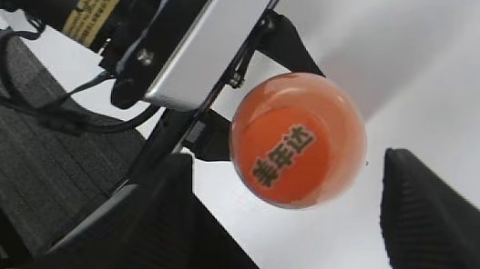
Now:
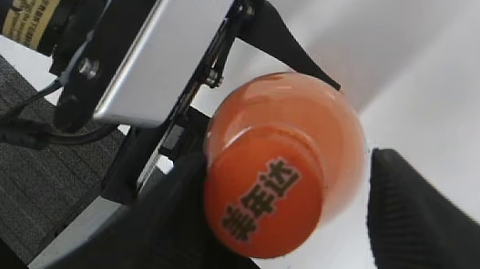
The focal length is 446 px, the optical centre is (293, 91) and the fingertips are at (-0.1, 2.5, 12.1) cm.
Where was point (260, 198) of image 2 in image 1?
[283, 154]
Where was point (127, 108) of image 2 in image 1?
[173, 90]
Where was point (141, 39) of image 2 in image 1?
[190, 35]
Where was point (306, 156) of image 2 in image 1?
[320, 126]
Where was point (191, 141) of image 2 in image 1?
[211, 136]
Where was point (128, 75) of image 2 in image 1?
[177, 64]
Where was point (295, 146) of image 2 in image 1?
[312, 118]
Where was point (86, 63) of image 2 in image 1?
[144, 52]
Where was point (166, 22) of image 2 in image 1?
[210, 22]
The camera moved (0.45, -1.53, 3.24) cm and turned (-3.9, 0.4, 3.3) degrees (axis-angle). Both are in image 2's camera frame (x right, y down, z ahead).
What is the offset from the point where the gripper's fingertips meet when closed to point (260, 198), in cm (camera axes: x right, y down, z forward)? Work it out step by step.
In image 1: (283, 154)
Lens distortion: small
Without the rotation = (283, 154) rotated by (3.9, -0.4, -3.3) degrees = (283, 124)
Shift in y = 124 − 198 = -74 px
Pixels from centre = 124 − 91 = 33 px
Depth = (focal length × move down − pixels from centre × move ahead) / shift = (446 × (-1.53) − 33 × 3.24) / (-74) = (-682.38 − 106.92) / (-74) = -789.3 / (-74) = 10.7 cm
Right of the camera = (x − centre x) × depth / focal length = (260 − 293) × 10.7 / 446 = -0.8 cm
Down from the camera = (y − centre y) × depth / focal length = (198 − 91) × 10.7 / 446 = 2.6 cm
Offset = (right, down, depth) − fingertips = (-0.8, 2.6, 10.7) − (-0.1, 2.5, 12.1) = (-0.7, 0.1, -1.4) cm
If I closed now, would that point be between the fingertips? yes
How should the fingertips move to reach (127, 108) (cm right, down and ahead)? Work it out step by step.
In image 1: (173, 90)
Lens distortion: small
Without the rotation = (173, 90) rotated by (3.9, -0.4, -3.3) degrees = (169, 67)
Shift in x = 169 − 127 = 42 px
Pixels from centre = 169 − 293 = -124 px
Depth = (focal length × move right − pixels from centre × move ahead) / shift = (446 × 0.45 − (-124) × 3.24) / 42 = (200.7 − (-401.76)) / 42 = 602.46 / 42 = 14.3 cm
Right of the camera = (x − centre x) × depth / focal length = (127 − 293) × 14.3 / 446 = -5.3 cm
Down from the camera = (y − centre y) × depth / focal length = (108 − 91) × 14.3 / 446 = 0.5 cm
Offset = (right, down, depth) − fingertips = (-5.3, 0.5, 14.3) − (-0.1, 2.5, 12.1) = (-5.2, -2.0, 2.2) cm
If I closed now, would that point be between the fingertips? no
